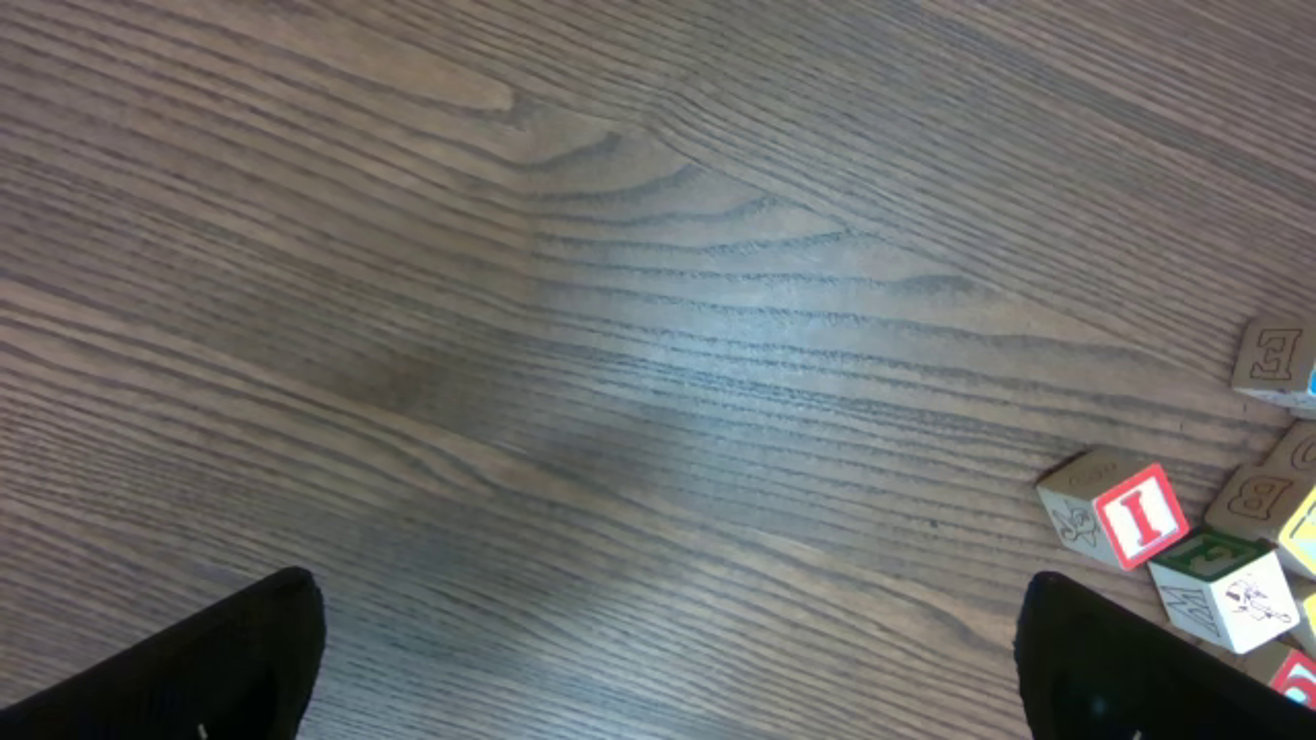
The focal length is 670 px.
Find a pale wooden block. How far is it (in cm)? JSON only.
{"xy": [1107, 494], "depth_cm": 23.5}
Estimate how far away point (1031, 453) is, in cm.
26.5
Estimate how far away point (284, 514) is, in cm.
23.1
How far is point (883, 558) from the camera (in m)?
0.26
